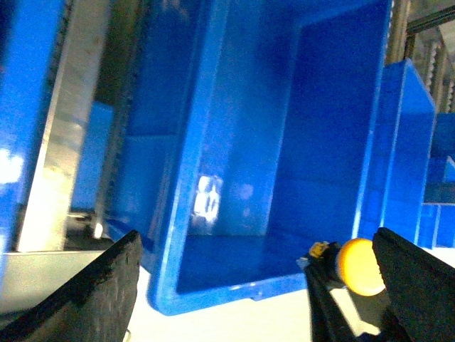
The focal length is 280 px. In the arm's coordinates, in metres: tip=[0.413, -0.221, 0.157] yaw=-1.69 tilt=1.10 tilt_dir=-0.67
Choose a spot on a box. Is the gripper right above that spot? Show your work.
Box: pixel (213, 178)
Spot straight below the gripper: (40, 254)
Gap right in the image ≈ 0.225 m
Gap up in the image ≈ 0.134 m
Image right, in the arm's axes = (cos(yaw), sin(yaw)) = (cos(-1.69), sin(-1.69)) = (-0.119, -0.993)
Image up, in the arm's axes = (-sin(yaw), cos(yaw)) = (0.993, -0.119)
Move = gap right × image right + gap up × image up = 0.225 × (-0.119, -0.993) + 0.134 × (0.993, -0.119) = (0.106, -0.239) m
Target = tip + move = (0.413, -0.221) + (0.106, -0.239) = (0.519, -0.460) m
Length of the move = √(0.106² + (-0.239)²) = 0.261 m
Lined up (within 0.02 m)? 0.261 ≥ 0.02, so no
